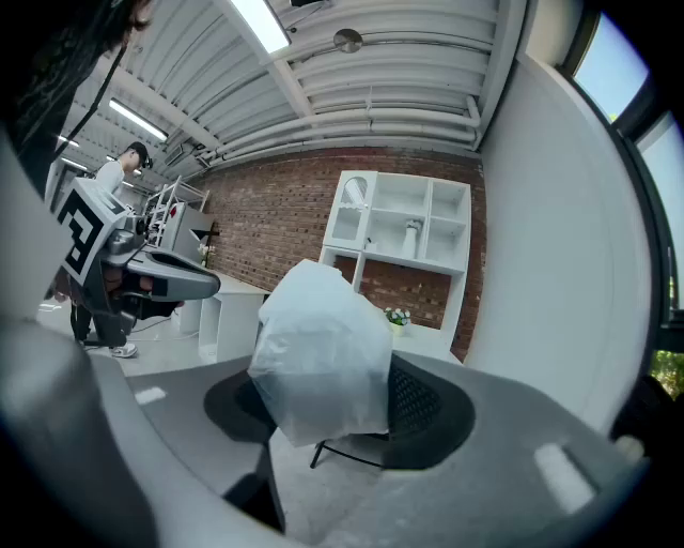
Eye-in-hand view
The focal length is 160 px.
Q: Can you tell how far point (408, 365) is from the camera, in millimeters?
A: 67 millimeters
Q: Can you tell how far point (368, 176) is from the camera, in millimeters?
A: 1118 millimeters
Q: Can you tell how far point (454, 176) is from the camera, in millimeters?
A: 1215 millimeters
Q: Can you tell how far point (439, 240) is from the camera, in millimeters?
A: 1145 millimeters
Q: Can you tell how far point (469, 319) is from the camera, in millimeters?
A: 1078 millimeters
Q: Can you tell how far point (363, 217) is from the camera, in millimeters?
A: 1091 millimeters
